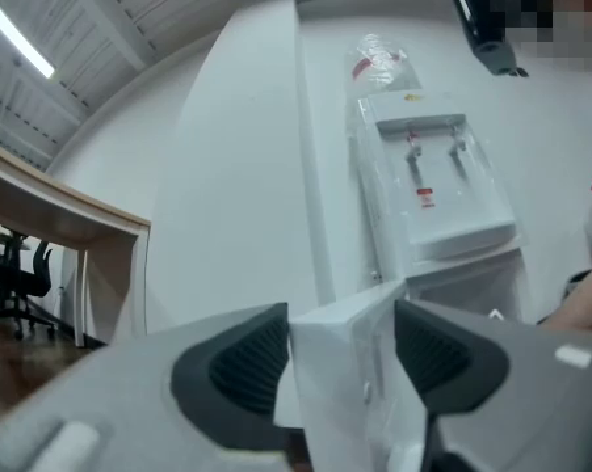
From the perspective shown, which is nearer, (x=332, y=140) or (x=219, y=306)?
(x=219, y=306)

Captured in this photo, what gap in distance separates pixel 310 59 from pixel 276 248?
114.3 cm

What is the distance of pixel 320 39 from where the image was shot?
921 millimetres

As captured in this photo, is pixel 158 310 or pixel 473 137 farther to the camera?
pixel 158 310

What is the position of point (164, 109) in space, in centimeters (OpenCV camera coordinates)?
(-101.4, -88.6, 119.8)

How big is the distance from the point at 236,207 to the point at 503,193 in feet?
2.029

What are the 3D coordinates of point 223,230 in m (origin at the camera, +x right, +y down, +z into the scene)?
(-0.177, -0.012, 0.486)

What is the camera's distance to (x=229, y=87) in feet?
2.119

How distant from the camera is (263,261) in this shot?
43.7 cm

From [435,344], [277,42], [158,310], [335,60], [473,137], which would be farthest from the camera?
[335,60]

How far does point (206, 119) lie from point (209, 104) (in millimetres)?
92

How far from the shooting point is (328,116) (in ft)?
2.466

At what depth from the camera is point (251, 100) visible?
0.583m

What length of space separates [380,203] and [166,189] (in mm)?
638

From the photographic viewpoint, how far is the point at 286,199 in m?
0.453

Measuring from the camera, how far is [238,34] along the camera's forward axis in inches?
31.69

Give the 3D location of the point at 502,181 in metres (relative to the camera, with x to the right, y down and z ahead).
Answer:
(0.437, -0.105, 0.274)

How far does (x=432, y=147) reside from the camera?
0.354 metres

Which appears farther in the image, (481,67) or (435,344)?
(481,67)

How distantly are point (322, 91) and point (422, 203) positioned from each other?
0.798 m

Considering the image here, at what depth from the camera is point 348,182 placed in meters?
0.661

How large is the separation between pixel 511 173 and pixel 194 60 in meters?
2.350

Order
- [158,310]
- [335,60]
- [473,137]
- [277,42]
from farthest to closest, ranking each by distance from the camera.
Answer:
1. [335,60]
2. [277,42]
3. [158,310]
4. [473,137]
